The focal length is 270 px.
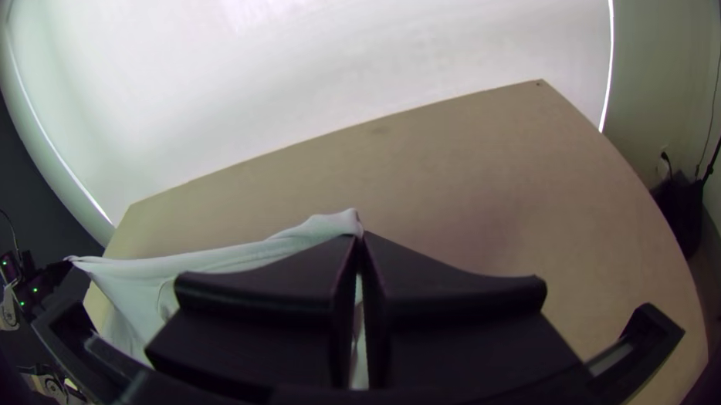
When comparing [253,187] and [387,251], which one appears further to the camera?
[253,187]

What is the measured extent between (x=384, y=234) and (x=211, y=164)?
1.567 feet

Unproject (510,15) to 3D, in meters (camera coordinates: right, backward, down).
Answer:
(0.260, -0.311, -0.308)

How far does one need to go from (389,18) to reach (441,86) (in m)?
0.15

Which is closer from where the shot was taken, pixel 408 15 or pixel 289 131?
pixel 408 15

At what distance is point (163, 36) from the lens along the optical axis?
1.067 feet

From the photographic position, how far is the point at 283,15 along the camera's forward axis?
33.2 cm

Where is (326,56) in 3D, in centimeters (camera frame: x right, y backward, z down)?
(-5.7, -38.5, -23.8)

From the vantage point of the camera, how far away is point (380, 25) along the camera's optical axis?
34.7cm

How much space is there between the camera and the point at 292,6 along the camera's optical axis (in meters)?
0.32

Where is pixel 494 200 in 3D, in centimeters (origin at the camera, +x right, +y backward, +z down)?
(13.9, -25.3, 0.2)

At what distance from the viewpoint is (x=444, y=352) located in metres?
0.04

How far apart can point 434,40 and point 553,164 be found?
27.1cm

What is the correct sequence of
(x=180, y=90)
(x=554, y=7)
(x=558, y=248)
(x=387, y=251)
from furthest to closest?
(x=180, y=90), (x=554, y=7), (x=558, y=248), (x=387, y=251)

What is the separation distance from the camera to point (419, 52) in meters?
0.38

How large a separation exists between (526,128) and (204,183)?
24.49 inches

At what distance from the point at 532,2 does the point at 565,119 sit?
22.9 cm

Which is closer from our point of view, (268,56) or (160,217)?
(268,56)

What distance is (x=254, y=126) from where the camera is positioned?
18.90 inches

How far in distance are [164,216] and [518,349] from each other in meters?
0.68

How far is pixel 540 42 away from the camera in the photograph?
0.34m

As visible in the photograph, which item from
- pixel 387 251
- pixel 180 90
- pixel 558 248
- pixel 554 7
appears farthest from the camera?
pixel 180 90

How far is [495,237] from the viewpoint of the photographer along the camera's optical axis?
227 mm
